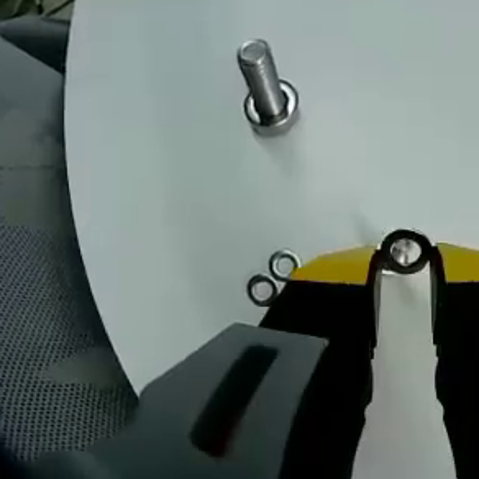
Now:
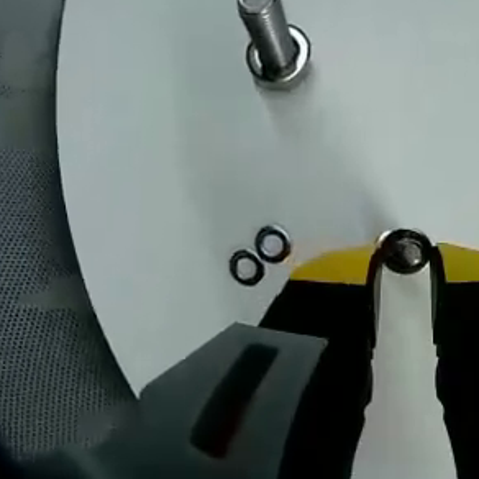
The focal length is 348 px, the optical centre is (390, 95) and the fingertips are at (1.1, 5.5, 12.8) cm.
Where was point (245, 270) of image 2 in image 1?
[262, 292]
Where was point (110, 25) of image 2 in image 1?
[113, 93]
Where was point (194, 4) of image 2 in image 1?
[189, 70]
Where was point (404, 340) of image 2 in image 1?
[404, 340]
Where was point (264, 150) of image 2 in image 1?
[264, 188]
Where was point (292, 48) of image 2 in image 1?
[282, 98]
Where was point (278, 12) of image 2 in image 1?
[270, 64]
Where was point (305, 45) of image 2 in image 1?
[293, 95]
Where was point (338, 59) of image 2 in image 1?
[323, 104]
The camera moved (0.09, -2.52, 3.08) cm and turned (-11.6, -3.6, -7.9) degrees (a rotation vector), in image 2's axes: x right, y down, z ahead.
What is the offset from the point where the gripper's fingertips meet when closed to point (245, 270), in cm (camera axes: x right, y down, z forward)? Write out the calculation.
Match in image 1: (262, 292)
Lens distortion: large, but it has little effect on this depth
Without the rotation = (262, 292) rotated by (11.6, 3.6, 7.9) degrees = (277, 189)
Shift in y = 189 - 270 = -81 px
Pixels from centre = 189 - 95 = 94 px
Depth = (focal length * move down - pixels from centre * move ahead) / shift = (348 * (-2.52) - 94 * 3.08) / (-81) = (-876.96 - 289.52) / (-81) = -1166.48 / (-81) = 14.4 cm
Right of the camera ~ -7.1 cm
Down from the camera ~ 8.6 cm
Offset = (right, down, depth) - fingertips = (-7.1, 8.6, 14.4) - (1.1, 5.5, 12.8) = (-8.2, 3.1, 1.6) cm
Between the fingers? no
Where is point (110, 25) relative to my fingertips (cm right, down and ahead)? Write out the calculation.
Match in image 1: (113, 93)
Lens distortion: too large to triangulate
Depth ~ 19.8 cm
Right of the camera ~ -21.5 cm
Down from the camera ~ -5.4 cm
Offset = (right, down, depth) - fingertips = (-21.5, -5.4, 19.8) - (1.1, 5.5, 12.8) = (-22.6, -10.9, 7.0) cm
Between the fingers? no
